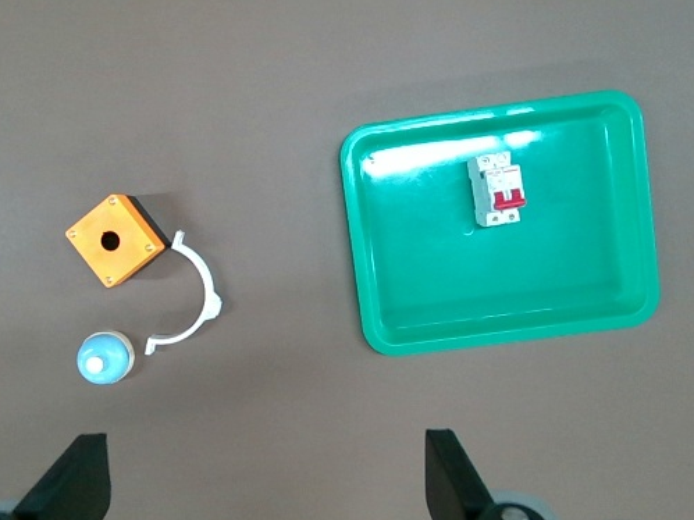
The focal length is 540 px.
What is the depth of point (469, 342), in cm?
61.1
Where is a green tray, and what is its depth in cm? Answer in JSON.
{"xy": [438, 271], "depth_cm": 63.1}
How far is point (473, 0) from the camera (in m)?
0.610
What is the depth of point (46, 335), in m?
0.660
